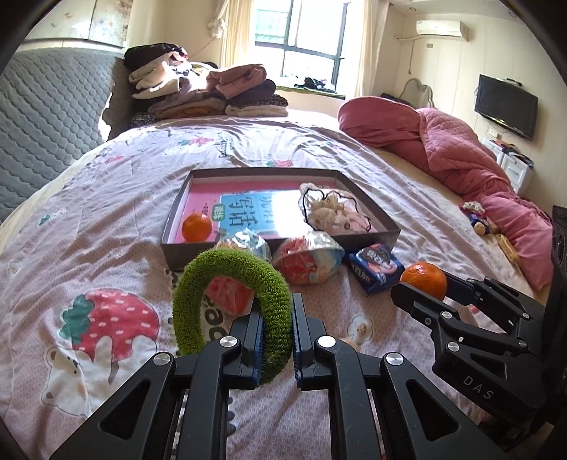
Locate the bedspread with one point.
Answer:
[89, 248]

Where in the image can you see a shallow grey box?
(369, 209)

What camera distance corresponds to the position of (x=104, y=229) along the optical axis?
0.826ft

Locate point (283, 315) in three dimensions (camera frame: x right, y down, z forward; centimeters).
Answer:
(0.2, 3.4, 9.9)

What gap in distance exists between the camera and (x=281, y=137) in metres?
0.682

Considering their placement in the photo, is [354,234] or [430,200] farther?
[430,200]

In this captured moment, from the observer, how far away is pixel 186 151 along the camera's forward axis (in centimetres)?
51.9

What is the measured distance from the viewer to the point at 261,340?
0.089 metres

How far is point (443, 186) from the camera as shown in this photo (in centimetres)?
62.1

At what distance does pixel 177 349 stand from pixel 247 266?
11.0 centimetres

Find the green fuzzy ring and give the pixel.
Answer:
(232, 301)

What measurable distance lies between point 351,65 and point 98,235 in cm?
351.5

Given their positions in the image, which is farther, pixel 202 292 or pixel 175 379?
pixel 202 292

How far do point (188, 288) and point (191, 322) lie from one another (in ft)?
0.064

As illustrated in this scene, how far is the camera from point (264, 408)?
12.7cm

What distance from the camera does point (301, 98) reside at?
2.467 m

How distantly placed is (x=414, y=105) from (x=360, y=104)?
2.907 metres

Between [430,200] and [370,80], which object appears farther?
[370,80]

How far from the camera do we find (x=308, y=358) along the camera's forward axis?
7.3 cm

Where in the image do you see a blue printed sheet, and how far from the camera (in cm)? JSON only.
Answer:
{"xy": [248, 209], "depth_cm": 33.1}

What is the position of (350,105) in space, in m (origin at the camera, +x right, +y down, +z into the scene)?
(0.326, -0.640, 0.834)
